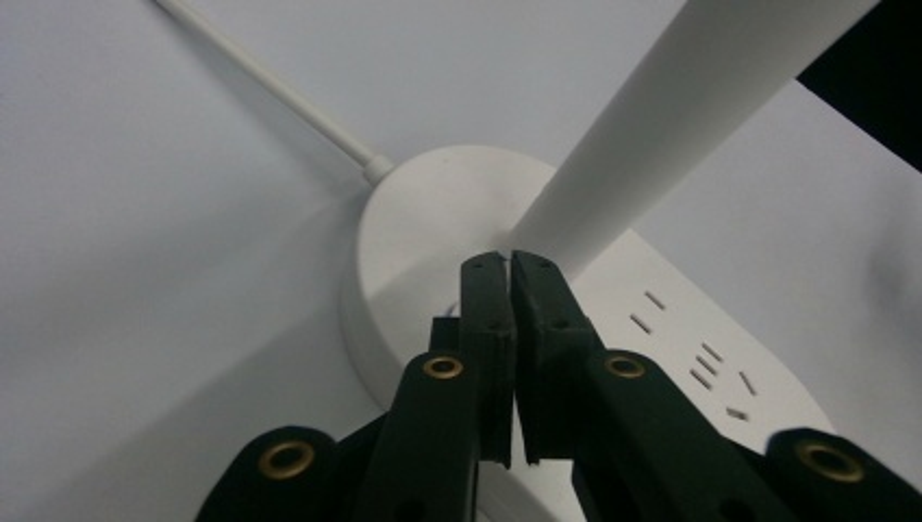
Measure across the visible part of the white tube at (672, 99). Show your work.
Physical size: about 2.0 cm
Edge pixels: (640, 64), (715, 146)
Size in pixels = sqrt((715 - 640)^2 + (146 - 64)^2) = 111 px
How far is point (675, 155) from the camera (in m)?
0.089
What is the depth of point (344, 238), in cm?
15.8
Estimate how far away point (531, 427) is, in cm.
7.8
